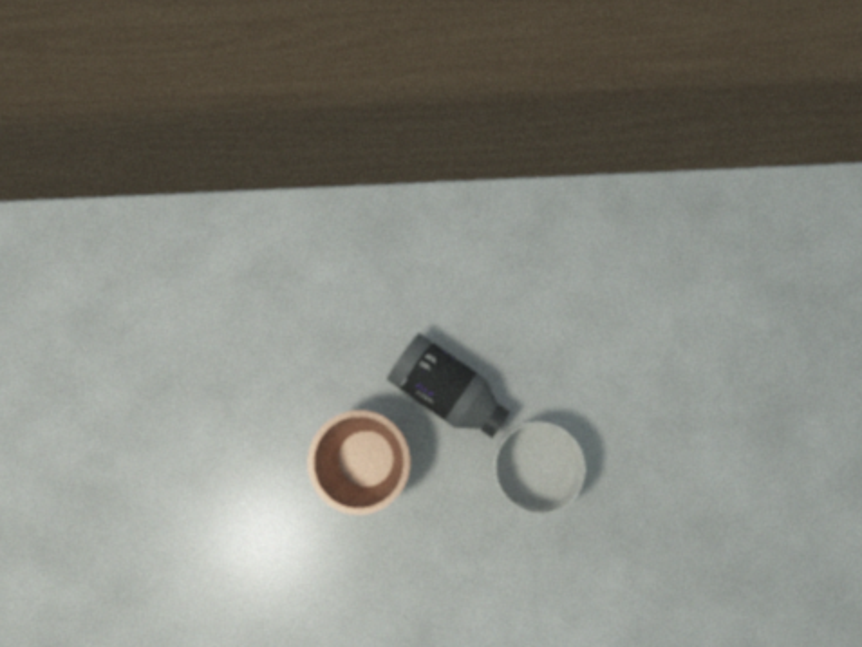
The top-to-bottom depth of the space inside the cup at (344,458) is 6.5 cm.
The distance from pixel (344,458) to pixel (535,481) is 17.9 cm.
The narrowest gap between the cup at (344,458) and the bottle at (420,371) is 3.0 cm.
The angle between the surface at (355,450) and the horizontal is 0 degrees.
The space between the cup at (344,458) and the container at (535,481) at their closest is 7.4 cm.
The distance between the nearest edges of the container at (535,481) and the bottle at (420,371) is 0.7 cm.
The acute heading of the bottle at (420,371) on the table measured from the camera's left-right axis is 35 degrees.
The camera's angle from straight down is 6 degrees.
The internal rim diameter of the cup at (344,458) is 7.9 cm.
